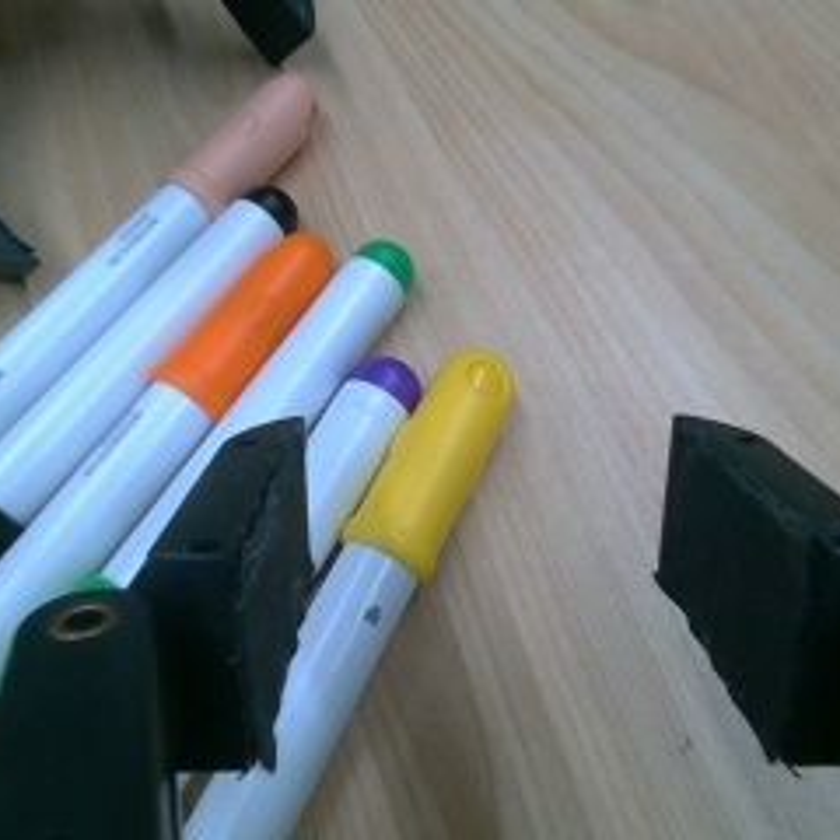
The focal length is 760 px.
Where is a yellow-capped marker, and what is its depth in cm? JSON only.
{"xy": [425, 481], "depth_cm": 13.5}
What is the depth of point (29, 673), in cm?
6.0
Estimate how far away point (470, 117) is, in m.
0.201
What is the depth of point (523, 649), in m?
0.136
